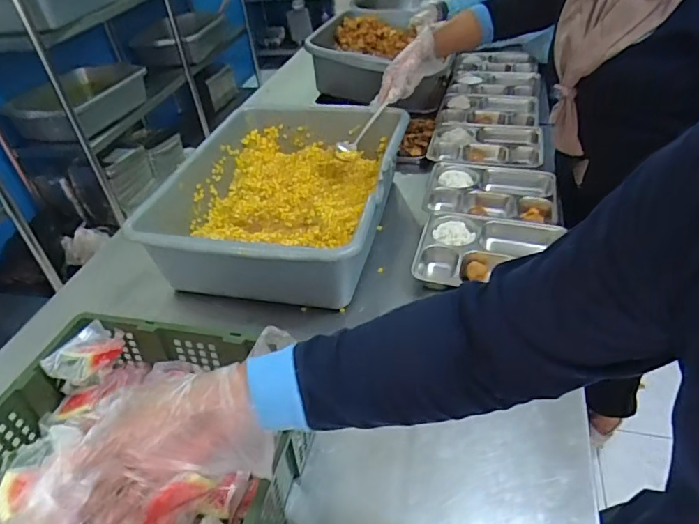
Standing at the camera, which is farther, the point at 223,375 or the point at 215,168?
the point at 215,168

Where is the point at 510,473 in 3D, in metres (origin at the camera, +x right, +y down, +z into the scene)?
(0.217, 0.286, 0.684)

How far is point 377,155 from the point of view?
1.274m

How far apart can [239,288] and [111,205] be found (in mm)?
1726

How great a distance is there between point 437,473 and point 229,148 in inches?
34.36

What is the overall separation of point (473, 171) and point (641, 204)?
95.6cm

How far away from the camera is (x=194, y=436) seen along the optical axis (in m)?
0.423

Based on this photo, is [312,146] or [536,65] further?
[536,65]

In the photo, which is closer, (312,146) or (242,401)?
(242,401)

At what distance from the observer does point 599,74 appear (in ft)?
3.135

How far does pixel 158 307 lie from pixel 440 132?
87.2 cm

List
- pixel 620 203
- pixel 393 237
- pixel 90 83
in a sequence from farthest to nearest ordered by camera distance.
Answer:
pixel 90 83, pixel 393 237, pixel 620 203

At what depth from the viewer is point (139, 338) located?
71.8 cm

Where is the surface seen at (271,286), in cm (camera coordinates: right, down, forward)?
(-13.7, 4.2, 89.1)

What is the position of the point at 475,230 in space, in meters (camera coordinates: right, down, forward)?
(0.258, -0.064, 1.039)

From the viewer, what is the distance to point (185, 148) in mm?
2749

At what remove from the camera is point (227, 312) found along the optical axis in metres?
0.958

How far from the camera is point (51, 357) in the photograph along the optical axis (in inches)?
26.82

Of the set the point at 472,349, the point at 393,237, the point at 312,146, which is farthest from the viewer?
the point at 312,146

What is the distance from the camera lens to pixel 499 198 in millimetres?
1138

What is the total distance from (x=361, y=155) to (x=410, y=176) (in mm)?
139

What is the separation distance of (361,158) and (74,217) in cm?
162.7

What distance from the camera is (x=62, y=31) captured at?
2397 mm
